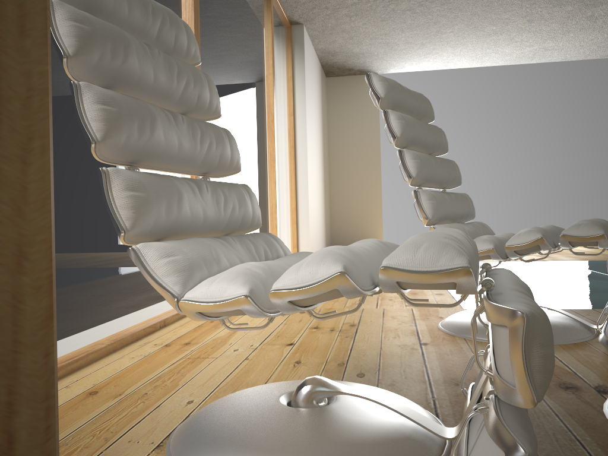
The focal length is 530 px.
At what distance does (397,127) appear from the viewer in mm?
1919

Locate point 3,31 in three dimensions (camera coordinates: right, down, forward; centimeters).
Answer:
(-20, -12, 36)

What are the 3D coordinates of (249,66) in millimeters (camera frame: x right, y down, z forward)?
(-391, -1040, 3749)

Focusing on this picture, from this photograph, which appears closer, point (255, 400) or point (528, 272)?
point (255, 400)

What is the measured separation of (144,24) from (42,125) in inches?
35.9

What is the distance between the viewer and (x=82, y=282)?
1620mm

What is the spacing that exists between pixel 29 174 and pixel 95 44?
659 mm

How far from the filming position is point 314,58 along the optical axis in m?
6.31

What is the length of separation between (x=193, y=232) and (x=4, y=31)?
0.73 meters

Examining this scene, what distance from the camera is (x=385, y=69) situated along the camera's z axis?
7.23 metres

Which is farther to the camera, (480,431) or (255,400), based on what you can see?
(255,400)

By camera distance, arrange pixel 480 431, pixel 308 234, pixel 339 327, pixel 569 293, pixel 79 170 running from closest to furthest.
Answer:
pixel 480 431, pixel 79 170, pixel 339 327, pixel 569 293, pixel 308 234

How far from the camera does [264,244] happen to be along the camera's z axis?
118 centimetres

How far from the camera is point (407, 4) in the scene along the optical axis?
5029 millimetres

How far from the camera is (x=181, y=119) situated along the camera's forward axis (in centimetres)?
113

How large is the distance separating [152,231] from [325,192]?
6068mm

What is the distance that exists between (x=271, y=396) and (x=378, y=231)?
644 centimetres

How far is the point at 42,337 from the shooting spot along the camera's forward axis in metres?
0.37

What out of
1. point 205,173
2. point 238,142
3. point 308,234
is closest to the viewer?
point 205,173

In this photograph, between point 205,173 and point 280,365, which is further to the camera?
point 280,365

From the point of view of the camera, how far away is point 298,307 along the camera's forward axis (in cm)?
80

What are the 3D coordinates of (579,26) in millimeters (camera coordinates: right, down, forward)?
(3008, -2030, 5752)

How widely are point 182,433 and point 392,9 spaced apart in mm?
4899
